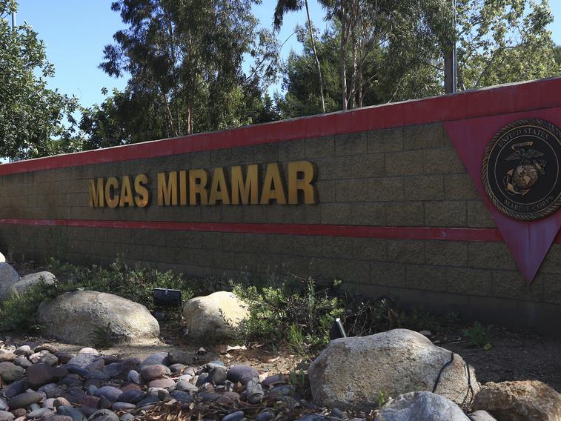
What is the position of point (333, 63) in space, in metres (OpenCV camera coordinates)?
(3.01, -8.29, 34.75)

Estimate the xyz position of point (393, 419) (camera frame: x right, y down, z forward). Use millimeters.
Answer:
(650, 1208, 3557)

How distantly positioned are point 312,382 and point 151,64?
2747 cm

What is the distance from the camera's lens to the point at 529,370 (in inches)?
198

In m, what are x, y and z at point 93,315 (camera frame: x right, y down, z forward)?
(-2.09, 1.17, 6.90)

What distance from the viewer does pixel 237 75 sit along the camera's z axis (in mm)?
28840

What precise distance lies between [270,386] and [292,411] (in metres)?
0.67

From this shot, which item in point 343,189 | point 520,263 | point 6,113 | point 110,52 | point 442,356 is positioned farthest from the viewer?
point 110,52

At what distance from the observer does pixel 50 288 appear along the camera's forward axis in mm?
7571

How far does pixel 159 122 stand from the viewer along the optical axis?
32.6 meters

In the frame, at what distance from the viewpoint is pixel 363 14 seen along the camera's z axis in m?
24.5

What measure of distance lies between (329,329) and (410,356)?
198cm

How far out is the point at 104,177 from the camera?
40.7ft

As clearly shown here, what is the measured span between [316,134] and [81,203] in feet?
22.4

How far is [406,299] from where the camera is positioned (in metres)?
7.30

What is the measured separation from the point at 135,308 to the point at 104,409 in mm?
2534

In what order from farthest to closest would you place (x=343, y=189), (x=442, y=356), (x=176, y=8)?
(x=176, y=8) → (x=343, y=189) → (x=442, y=356)

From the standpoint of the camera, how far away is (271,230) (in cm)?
902

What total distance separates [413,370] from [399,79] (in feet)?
68.3

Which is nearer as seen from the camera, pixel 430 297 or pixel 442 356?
pixel 442 356

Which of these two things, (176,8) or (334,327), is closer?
(334,327)

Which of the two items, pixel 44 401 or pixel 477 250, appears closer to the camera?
pixel 44 401

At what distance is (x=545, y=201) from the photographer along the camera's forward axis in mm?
6022
